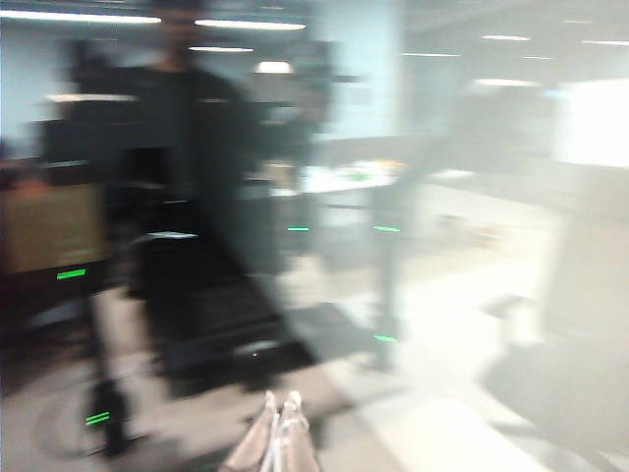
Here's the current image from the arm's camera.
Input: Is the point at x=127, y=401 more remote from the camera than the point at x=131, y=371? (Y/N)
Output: N
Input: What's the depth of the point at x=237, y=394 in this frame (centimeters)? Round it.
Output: The point at x=237, y=394 appears at a camera distance of 103 cm.
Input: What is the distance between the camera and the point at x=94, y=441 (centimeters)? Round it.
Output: The point at x=94, y=441 is at a depth of 86 cm.
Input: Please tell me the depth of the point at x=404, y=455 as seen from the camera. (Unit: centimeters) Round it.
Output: The estimated depth of the point at x=404, y=455 from the camera is 89 cm.
